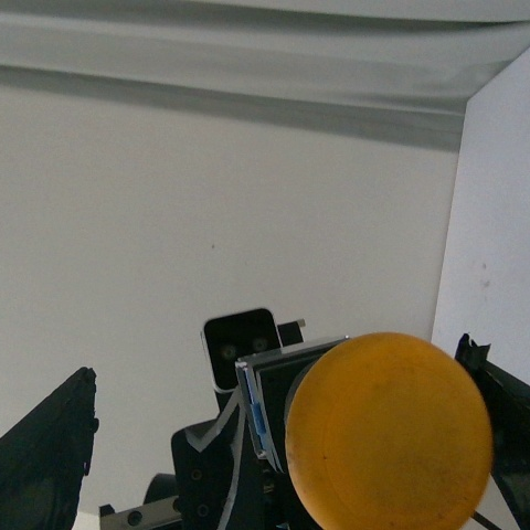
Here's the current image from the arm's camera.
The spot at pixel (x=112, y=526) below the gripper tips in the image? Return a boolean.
true
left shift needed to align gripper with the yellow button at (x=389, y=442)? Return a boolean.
false
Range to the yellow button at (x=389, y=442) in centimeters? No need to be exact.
7 centimeters
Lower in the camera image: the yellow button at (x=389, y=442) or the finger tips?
the yellow button at (x=389, y=442)
